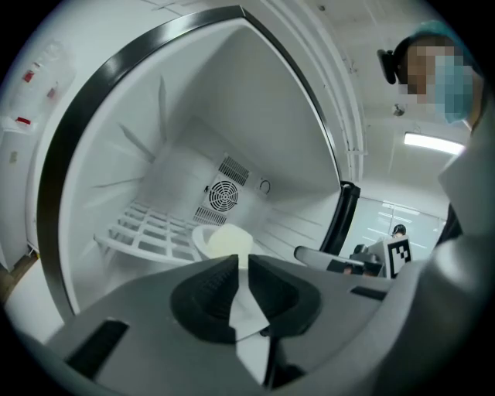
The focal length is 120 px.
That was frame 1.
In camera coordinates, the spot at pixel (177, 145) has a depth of 213 mm.
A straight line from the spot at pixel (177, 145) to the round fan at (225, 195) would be 159 mm long.
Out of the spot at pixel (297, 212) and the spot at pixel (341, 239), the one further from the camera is the spot at pixel (297, 212).
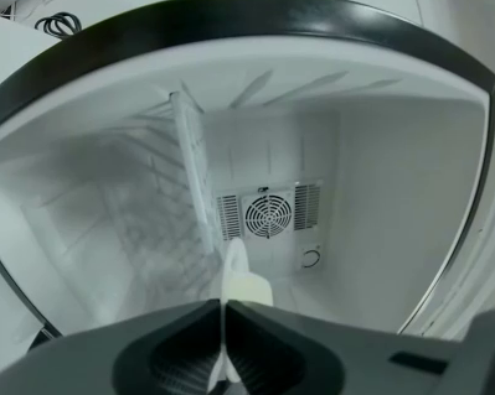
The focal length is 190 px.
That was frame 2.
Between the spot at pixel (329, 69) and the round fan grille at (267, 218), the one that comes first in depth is the spot at pixel (329, 69).
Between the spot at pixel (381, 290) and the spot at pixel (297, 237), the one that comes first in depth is the spot at pixel (381, 290).
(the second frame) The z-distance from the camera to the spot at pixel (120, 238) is 257 mm.
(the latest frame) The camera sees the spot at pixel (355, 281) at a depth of 292 mm.
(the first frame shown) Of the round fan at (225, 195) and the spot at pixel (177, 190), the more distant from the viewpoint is the round fan at (225, 195).
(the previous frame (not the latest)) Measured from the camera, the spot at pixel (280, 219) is 350 mm away.
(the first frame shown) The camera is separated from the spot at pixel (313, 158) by 207 mm.
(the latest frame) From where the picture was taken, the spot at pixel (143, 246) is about 307 mm away.
